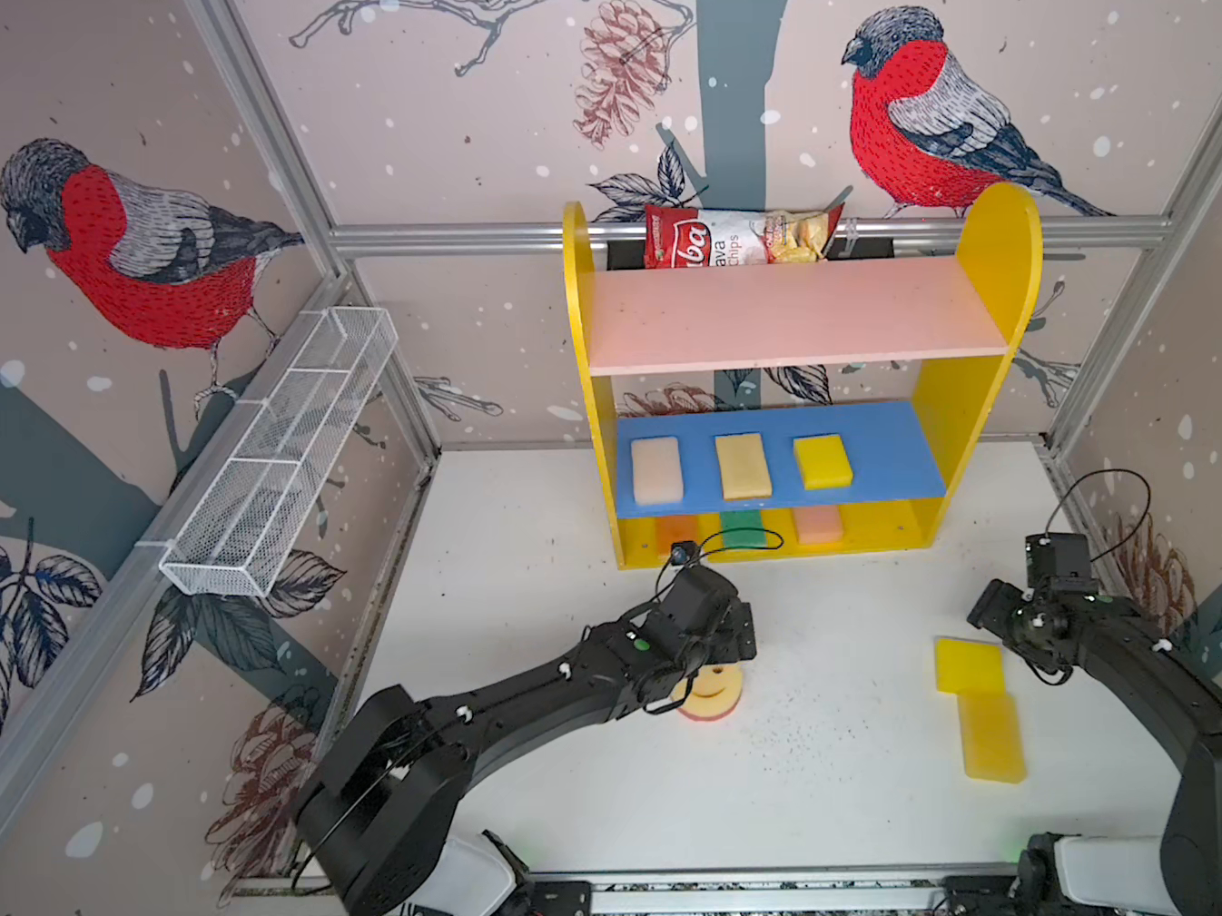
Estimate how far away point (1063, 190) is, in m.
0.925
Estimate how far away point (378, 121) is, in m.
0.845
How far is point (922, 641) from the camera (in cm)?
98.0
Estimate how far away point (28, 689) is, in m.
0.545
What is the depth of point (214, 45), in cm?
74.7
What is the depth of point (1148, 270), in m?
0.987
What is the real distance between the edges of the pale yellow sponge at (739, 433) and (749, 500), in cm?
11.2
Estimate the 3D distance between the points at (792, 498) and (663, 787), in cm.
43.6
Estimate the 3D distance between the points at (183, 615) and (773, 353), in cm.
70.8
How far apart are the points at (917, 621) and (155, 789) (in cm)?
94.2
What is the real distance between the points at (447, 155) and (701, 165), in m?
0.340
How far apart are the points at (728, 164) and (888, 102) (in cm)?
21.8
